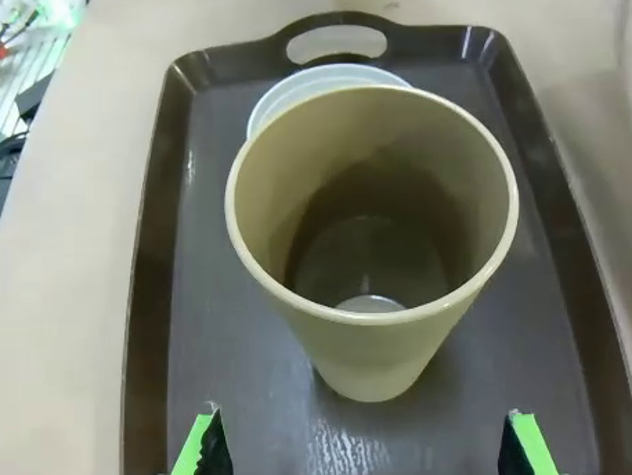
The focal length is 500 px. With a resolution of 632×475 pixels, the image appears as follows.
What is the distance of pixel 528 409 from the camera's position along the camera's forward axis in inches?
10.09

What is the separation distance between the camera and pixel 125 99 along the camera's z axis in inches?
16.92

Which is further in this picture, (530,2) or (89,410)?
(530,2)

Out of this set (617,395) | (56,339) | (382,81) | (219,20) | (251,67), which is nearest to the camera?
(617,395)

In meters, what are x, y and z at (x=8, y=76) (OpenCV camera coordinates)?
(-0.536, -0.287, 0.733)

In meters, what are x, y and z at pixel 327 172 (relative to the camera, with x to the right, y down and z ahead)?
(0.004, -0.027, 0.205)

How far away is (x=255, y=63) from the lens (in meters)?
0.41

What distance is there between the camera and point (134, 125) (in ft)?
1.34

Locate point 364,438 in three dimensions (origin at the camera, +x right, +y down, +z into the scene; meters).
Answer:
(0.026, 0.110, 0.260)

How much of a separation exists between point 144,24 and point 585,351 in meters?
0.51

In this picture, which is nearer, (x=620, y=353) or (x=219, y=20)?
(x=620, y=353)

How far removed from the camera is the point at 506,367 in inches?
10.64

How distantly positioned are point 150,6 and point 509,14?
0.38m

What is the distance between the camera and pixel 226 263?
32.3cm

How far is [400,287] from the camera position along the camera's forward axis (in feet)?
0.93

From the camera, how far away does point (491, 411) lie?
10.18 inches

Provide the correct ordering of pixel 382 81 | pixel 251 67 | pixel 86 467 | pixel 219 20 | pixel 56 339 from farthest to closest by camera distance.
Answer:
pixel 219 20
pixel 251 67
pixel 382 81
pixel 56 339
pixel 86 467

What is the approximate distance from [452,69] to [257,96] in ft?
0.53

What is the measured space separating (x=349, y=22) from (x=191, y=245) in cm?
23.2

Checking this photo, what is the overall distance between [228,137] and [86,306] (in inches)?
6.42

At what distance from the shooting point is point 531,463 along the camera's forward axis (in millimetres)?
98

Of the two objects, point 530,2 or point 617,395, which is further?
point 530,2

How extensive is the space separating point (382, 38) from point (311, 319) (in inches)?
13.69
